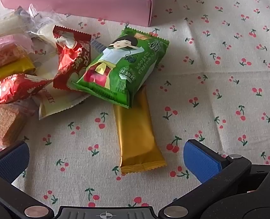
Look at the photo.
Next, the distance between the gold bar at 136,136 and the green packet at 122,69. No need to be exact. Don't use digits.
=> six centimetres
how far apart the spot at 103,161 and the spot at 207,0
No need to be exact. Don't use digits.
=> thirty centimetres
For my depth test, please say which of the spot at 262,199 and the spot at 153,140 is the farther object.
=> the spot at 153,140
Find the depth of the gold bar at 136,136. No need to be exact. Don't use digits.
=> twenty-two centimetres
